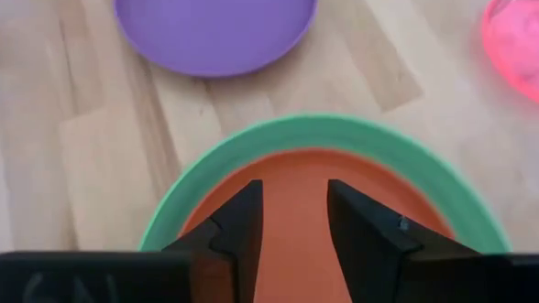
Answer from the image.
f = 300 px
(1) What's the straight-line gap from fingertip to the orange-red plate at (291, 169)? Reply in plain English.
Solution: 5.1 inches.
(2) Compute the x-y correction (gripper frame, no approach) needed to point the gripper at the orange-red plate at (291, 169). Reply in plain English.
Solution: You'd move 0.5 inches to the right and 2.0 inches down.
